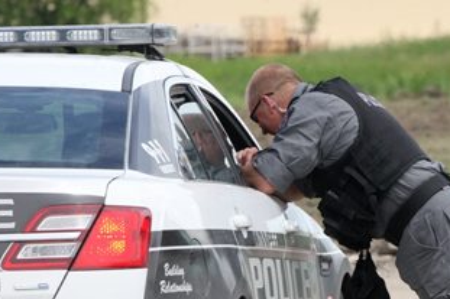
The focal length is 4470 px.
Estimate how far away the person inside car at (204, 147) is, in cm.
1526.6
